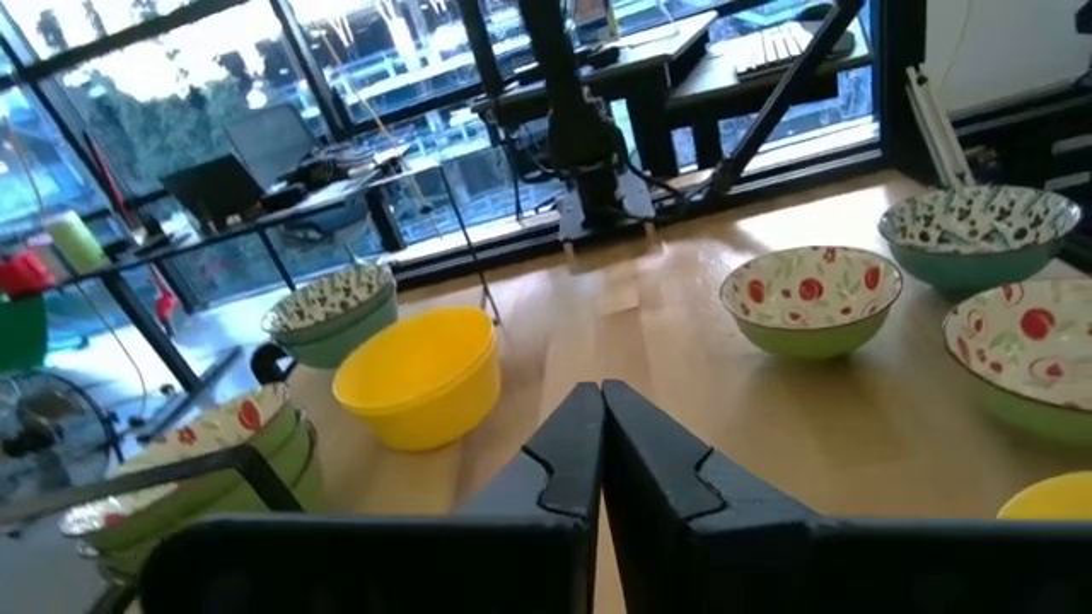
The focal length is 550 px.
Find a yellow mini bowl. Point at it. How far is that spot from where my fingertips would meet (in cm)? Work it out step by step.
Where the fingertips would meet: at (602, 408), depth ≈ 11.0 cm
Yellow mini bowl: at (427, 408), depth ≈ 34.6 cm
Forward = object depth − fingertip depth = 34.6 − 11.0 = 23.6 cm
Right of the fingertips ≈ -8.8 cm
Down from the fingertips ≈ 4.1 cm
Straight-line distance = √(forward² + right² + down²) = √(23.6² + (-8.8)² + 4.1²) = 25.5 cm
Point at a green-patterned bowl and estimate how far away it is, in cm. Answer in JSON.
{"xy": [1017, 330], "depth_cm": 33.0}
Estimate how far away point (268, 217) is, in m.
1.947
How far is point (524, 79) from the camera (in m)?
1.244
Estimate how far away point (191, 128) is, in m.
3.105
